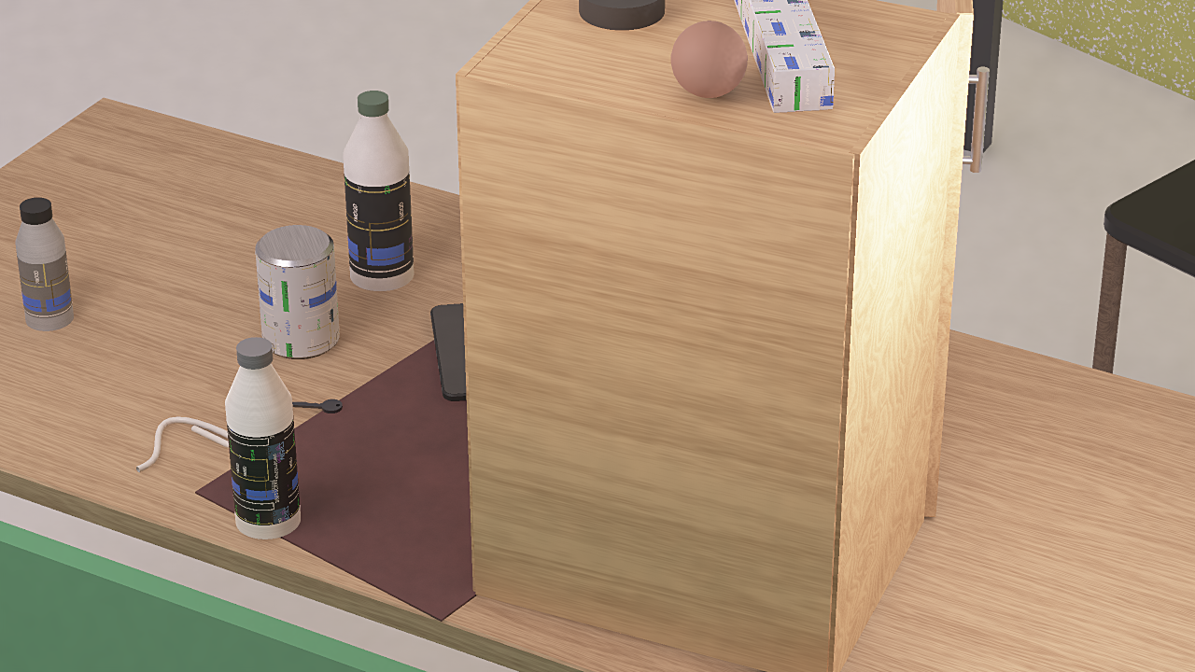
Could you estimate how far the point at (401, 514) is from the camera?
2.51 m
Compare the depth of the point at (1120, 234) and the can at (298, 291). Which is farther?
the point at (1120, 234)
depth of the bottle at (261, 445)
2.43 m
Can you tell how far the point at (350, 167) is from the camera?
2.76 m
